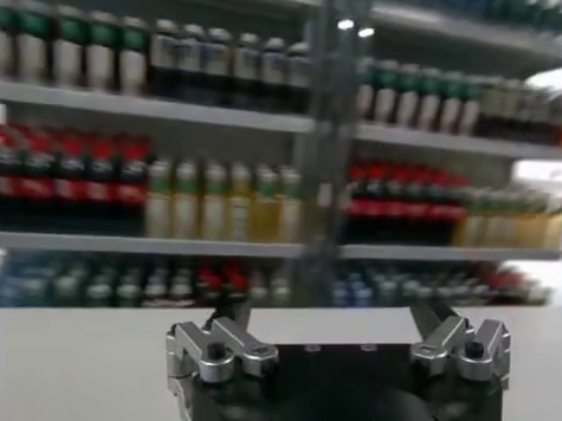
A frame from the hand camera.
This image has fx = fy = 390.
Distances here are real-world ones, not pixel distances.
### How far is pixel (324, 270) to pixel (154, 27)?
Roughly 76.4cm.

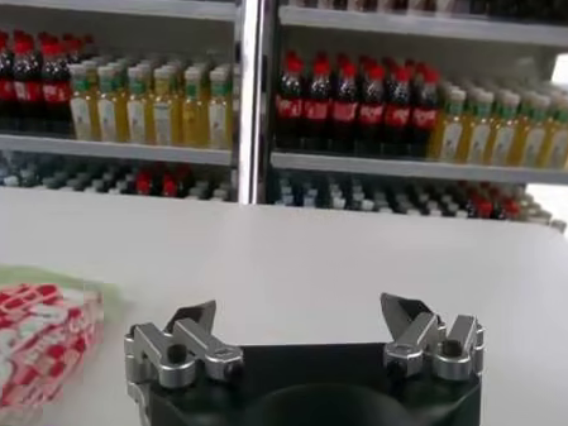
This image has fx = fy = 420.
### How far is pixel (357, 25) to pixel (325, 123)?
Roughly 24.7cm.

